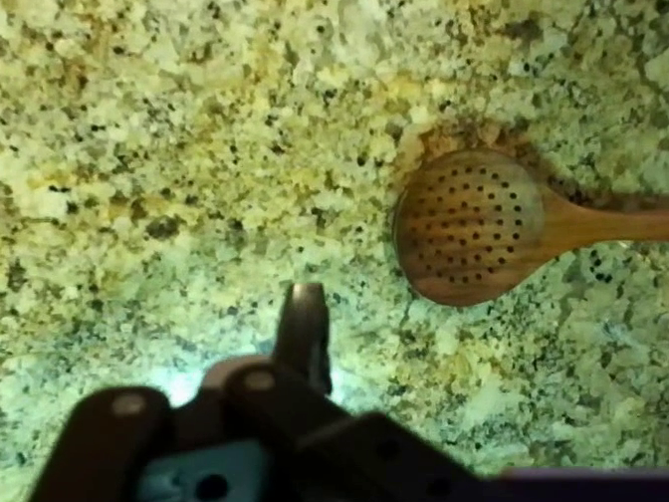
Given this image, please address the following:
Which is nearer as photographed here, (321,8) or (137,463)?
(137,463)

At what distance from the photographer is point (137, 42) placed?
332 millimetres

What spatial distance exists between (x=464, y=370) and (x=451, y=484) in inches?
12.95

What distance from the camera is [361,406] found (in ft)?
1.320

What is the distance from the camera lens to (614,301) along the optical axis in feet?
1.325

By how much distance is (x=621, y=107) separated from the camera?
1.211 ft

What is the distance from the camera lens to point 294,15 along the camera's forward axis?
336 mm

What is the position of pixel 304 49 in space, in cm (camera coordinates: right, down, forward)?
(-1.4, -9.4, 34.1)

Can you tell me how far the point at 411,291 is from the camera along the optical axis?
1.263ft

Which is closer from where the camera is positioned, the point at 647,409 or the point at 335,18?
the point at 335,18

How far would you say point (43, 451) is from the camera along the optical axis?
1.268 ft

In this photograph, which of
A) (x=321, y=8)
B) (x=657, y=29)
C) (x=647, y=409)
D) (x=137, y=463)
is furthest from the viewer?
(x=647, y=409)

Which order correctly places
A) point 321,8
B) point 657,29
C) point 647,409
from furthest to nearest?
point 647,409
point 657,29
point 321,8

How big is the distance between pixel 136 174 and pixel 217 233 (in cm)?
4.6

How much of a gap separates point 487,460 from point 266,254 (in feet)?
0.601

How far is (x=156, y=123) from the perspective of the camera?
34.4 centimetres

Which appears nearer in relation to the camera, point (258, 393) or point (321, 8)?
point (258, 393)

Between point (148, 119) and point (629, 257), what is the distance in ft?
0.864

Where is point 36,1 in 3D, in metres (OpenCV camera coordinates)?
(-0.126, -0.106, 0.322)

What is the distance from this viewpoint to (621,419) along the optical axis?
0.429 meters

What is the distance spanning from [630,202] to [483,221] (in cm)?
9.2

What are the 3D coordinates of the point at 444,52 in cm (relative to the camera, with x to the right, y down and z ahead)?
(5.3, -9.6, 34.9)

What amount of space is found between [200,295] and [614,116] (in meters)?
0.232
